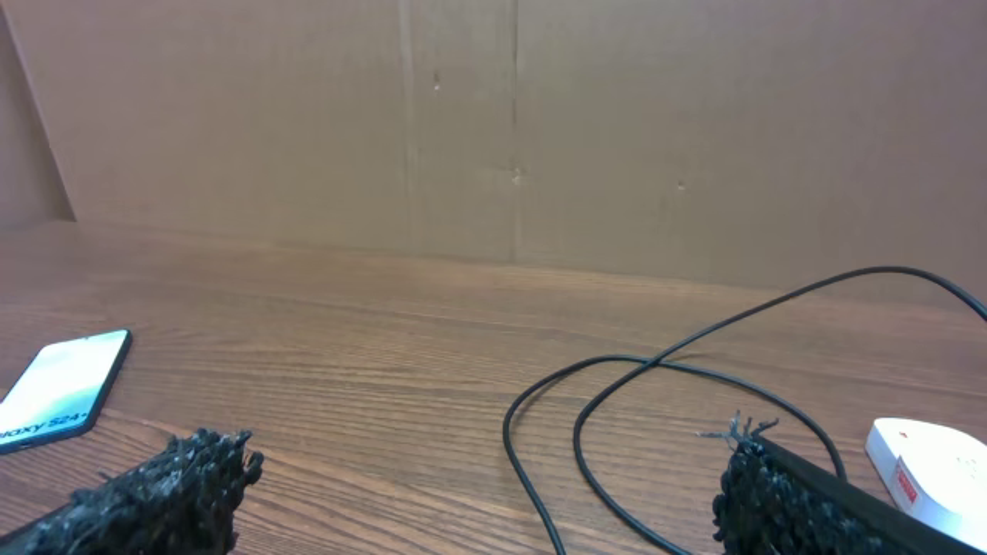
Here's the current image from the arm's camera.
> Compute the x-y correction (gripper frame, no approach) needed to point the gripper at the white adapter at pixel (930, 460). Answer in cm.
Aligning the claw with the white adapter at pixel (930, 460) in gripper coordinates takes 26.7 cm to the right and 15.6 cm down.
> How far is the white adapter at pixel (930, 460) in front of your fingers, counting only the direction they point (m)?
The white adapter at pixel (930, 460) is 0.158 m ahead.
